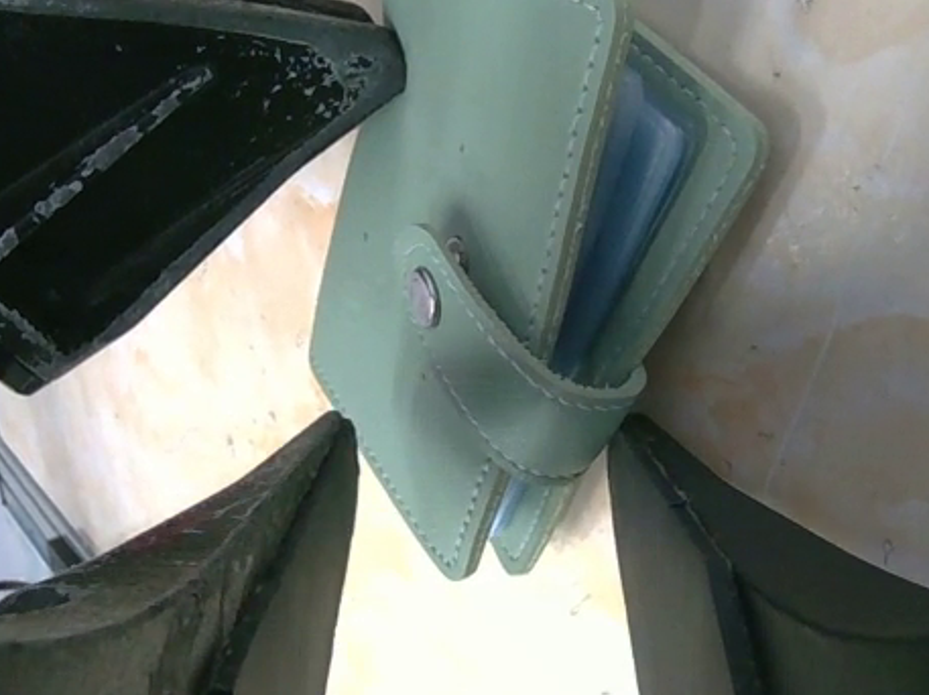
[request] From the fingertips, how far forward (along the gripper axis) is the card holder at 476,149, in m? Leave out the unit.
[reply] 0.026
